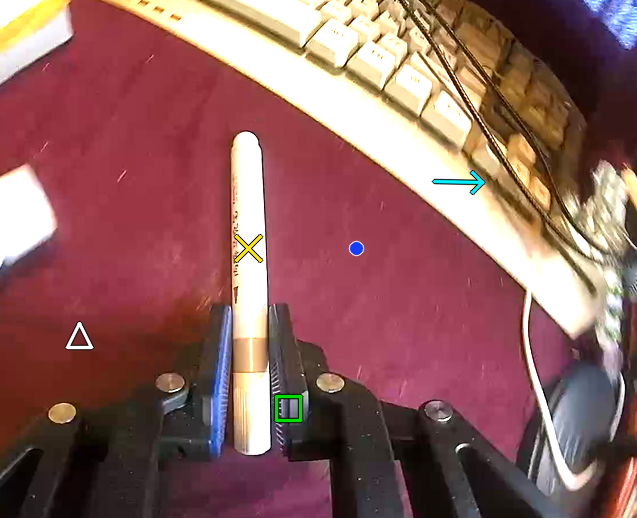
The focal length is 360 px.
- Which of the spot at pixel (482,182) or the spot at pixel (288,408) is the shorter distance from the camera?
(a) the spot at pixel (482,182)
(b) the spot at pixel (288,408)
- (b)
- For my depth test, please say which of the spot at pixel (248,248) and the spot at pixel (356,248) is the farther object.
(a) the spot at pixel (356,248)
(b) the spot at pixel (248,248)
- (a)
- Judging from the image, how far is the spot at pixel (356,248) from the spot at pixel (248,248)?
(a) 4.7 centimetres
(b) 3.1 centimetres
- (a)
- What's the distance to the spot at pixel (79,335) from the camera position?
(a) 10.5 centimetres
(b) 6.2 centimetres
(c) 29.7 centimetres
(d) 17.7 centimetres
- (a)
